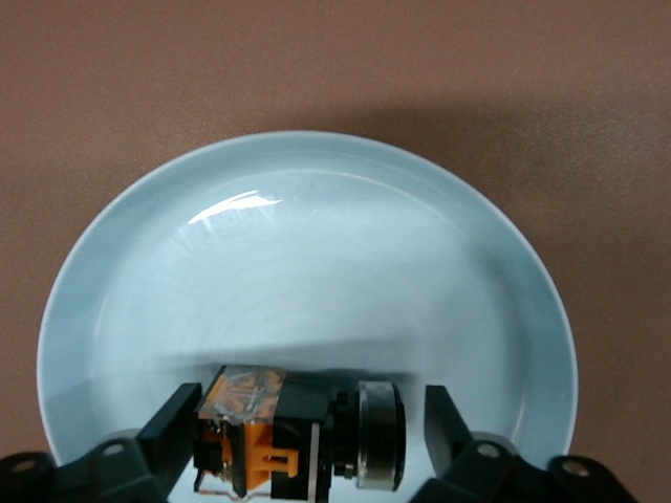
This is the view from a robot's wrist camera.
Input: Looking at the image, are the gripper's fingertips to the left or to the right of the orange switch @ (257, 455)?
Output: Right
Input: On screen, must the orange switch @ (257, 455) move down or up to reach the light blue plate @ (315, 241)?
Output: Up
